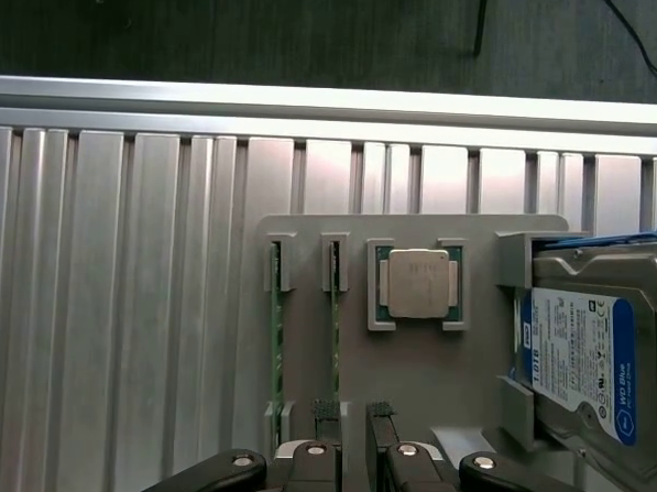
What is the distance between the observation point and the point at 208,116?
0.302m

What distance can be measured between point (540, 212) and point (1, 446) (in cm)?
40.2

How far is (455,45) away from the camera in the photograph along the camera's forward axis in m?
1.168

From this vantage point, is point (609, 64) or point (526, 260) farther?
point (609, 64)

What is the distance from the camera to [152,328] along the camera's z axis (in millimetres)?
294

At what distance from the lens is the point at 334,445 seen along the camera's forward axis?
117mm

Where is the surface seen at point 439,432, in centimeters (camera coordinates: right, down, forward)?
(7.3, 12.2, 28.0)

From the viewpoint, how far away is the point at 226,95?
30.2 centimetres

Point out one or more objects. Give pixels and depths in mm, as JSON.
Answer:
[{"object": "ram stick", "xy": [335, 335], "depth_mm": 271}, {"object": "processor", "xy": [419, 285], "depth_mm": 273}, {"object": "hard drive", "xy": [591, 369], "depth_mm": 193}, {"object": "grey holder", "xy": [422, 391], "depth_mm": 284}]

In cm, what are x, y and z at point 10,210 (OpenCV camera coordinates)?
(-22.2, -2.5, 30.1)

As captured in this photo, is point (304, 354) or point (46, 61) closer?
point (304, 354)

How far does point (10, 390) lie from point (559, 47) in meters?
1.379

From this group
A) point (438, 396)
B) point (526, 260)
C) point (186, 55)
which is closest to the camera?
point (526, 260)

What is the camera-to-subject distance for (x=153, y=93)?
0.302 meters

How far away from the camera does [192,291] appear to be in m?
0.295

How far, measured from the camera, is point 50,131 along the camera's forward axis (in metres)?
0.302

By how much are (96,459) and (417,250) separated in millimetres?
258

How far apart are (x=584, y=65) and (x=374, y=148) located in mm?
1177
